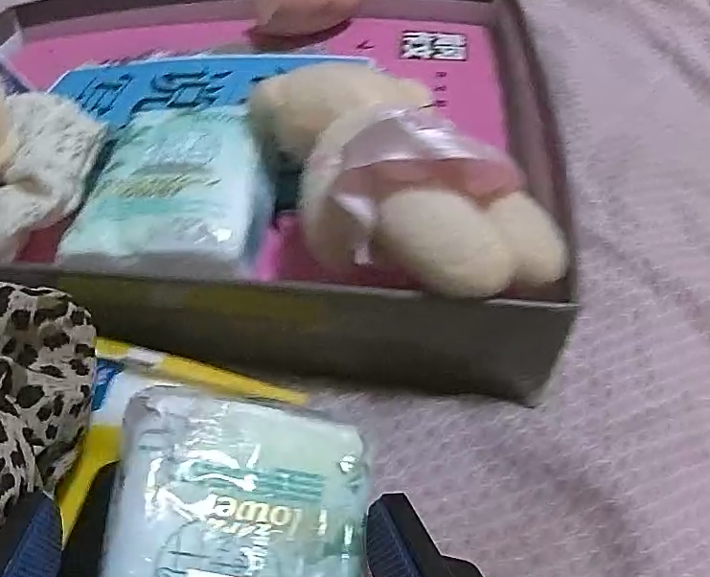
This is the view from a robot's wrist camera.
true distance the surface at (161, 46) to the surface at (264, 158) = 0.16 m
nearest pick (the surface at (88, 218), the surface at (82, 61)) = The surface at (88, 218)
distance camera to the surface at (535, 563) = 0.12 m
sensor-to-surface at (264, 158) distance = 0.19 m
nearer the camera, the surface at (552, 495) or the surface at (161, 46) = The surface at (552, 495)
